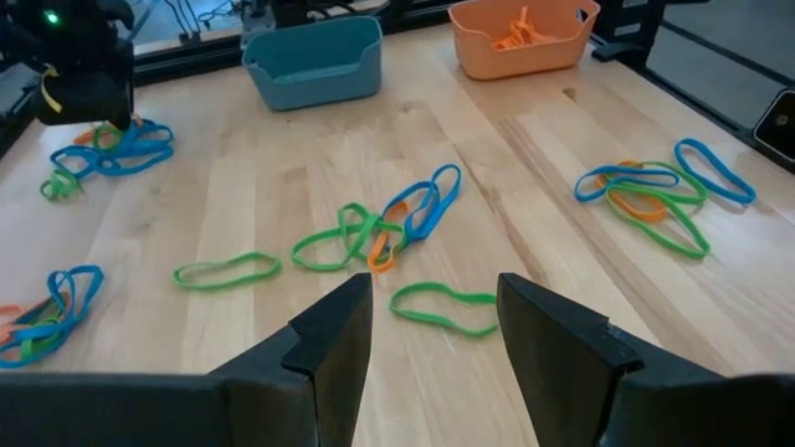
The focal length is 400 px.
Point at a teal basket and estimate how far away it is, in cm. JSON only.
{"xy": [311, 62], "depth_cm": 51.0}
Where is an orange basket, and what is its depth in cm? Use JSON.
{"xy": [544, 24], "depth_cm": 49.5}
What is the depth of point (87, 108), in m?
0.351
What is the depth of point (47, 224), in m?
0.366
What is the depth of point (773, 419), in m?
0.038
